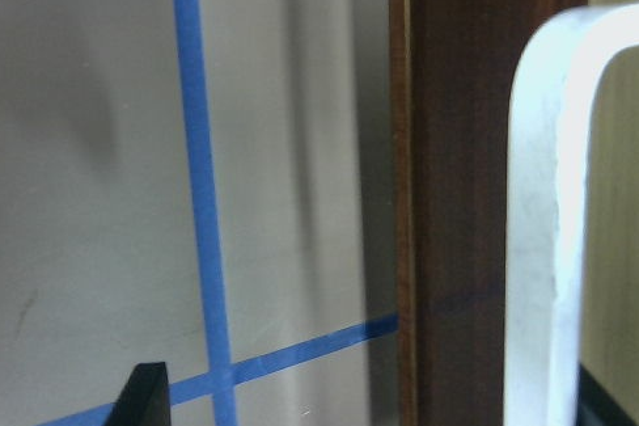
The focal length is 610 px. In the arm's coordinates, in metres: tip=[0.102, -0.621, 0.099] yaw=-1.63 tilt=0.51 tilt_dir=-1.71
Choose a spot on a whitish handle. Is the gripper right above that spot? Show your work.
Whitish handle: pixel (546, 232)
Going straight down, the gripper lands at: (210, 262)
Error right in the picture ≈ 0.017 m
Error up in the picture ≈ 0.046 m
Picture right, in the arm's axes = (cos(yaw), sin(yaw)) = (cos(-1.63), sin(-1.63)) = (-0.059, -0.998)
Picture up, in the arm's axes = (-sin(yaw), cos(yaw)) = (0.998, -0.059)
Move = error right * picture right + error up * picture up = 0.017 * (-0.059, -0.998) + 0.046 * (0.998, -0.059) = (0.045, -0.020) m
Goal = tip + move = (0.102, -0.621) + (0.045, -0.020) = (0.147, -0.641) m
Distance to move = sqrt(0.045^2 + (-0.020)^2) = 0.049 m
Lined up (within 0.02 m)? 0.049 >= 0.02, so no
